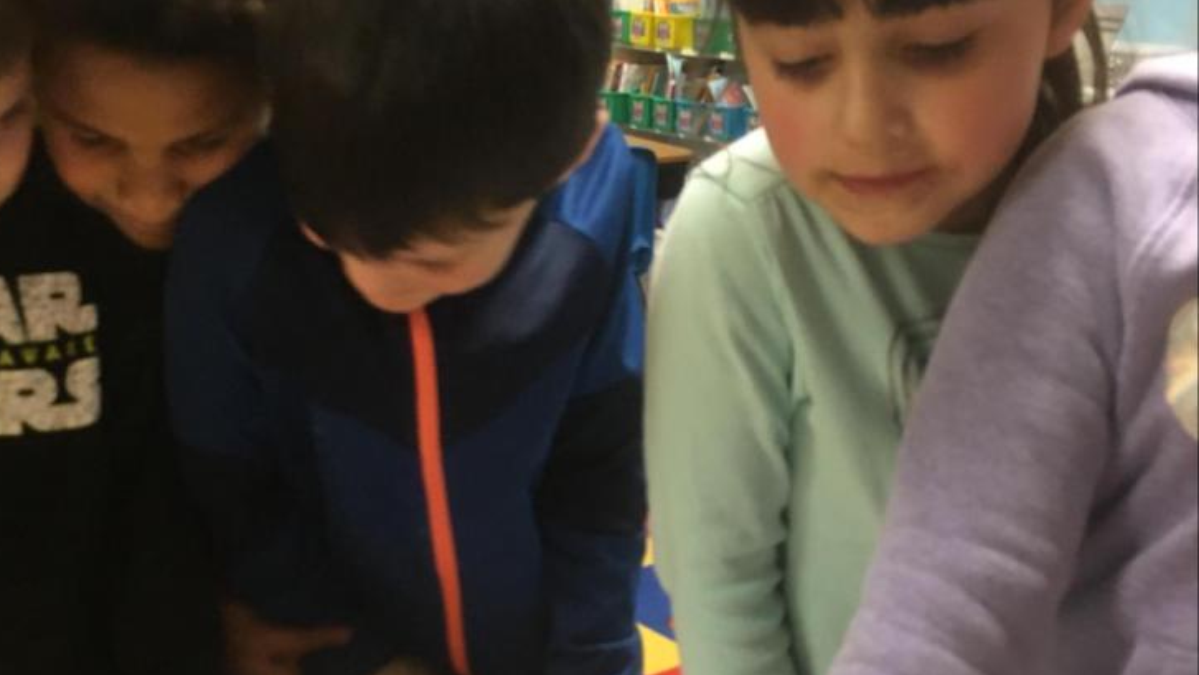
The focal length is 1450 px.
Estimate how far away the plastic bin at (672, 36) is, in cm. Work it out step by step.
Endpoints: (653, 33), (696, 33)
True size ~ 12.8 cm
Size in the image = 696 - 653 = 43 px
Distance = focal length * true size / size in the image = 1450 * 12.8 / 43 = 431.6 cm
